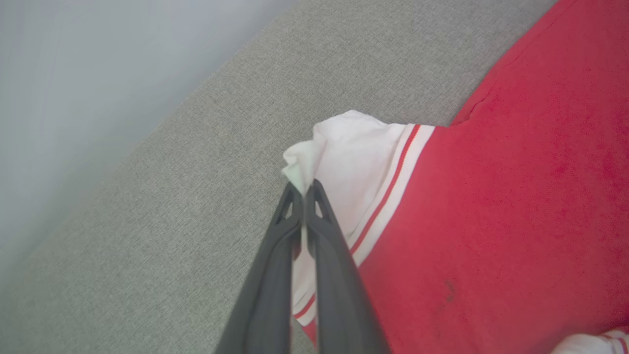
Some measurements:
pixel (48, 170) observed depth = 296 mm
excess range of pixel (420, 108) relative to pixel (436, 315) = 42 mm
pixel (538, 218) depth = 169 mm
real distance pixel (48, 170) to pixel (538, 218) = 529 mm
